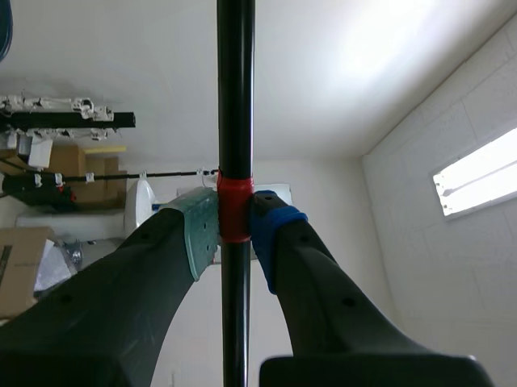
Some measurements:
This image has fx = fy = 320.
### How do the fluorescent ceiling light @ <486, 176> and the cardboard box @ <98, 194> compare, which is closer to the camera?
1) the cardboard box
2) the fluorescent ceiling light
2) the fluorescent ceiling light

